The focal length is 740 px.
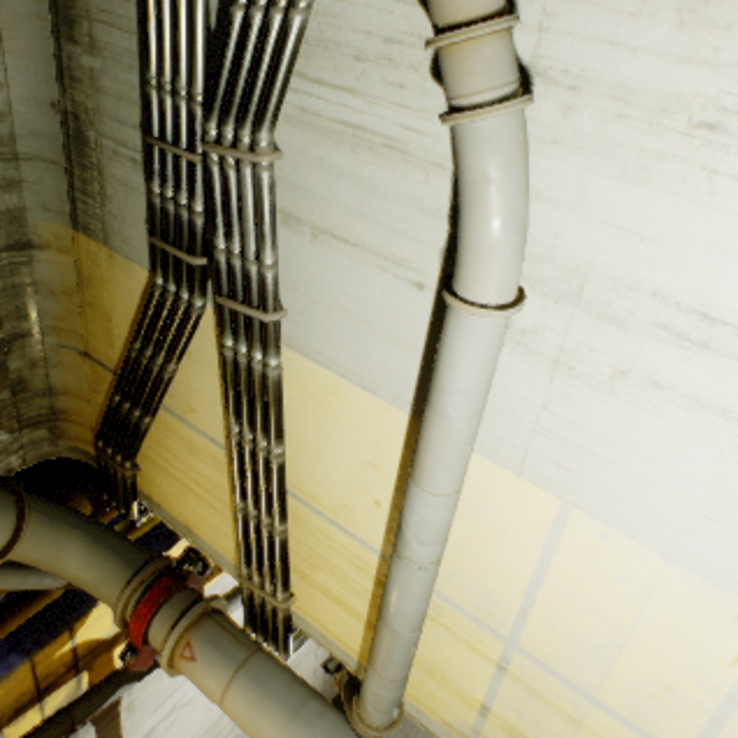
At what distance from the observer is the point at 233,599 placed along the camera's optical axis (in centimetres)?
943

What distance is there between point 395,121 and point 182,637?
399 centimetres

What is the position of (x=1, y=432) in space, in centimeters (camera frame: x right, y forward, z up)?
(-291, 560, -49)

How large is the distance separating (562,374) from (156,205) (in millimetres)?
2337

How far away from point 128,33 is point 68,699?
732cm

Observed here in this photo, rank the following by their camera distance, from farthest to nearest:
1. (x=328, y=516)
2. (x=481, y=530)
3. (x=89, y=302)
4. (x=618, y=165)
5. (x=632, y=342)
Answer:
(x=89, y=302)
(x=328, y=516)
(x=481, y=530)
(x=632, y=342)
(x=618, y=165)

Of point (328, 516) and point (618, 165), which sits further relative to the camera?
point (328, 516)

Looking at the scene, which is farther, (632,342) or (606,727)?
(606,727)

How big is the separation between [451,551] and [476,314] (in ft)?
5.28

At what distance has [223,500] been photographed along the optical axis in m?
5.12

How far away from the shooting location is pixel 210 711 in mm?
11703

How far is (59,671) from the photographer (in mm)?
7764

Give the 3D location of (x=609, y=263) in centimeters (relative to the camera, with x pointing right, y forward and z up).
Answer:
(86, 280, 40)

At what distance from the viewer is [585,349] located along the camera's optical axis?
3.02 m

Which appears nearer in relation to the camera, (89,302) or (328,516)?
(328,516)

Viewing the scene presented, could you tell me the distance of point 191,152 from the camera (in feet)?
11.9

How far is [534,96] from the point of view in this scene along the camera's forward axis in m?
2.67

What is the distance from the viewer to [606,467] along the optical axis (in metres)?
3.21

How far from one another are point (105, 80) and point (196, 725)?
34.1 ft

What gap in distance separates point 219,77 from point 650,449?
2417 mm

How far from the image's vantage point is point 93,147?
426cm

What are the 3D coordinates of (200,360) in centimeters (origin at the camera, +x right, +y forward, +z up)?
(-107, 457, 6)

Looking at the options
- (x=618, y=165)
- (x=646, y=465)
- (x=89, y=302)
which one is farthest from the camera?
(x=89, y=302)
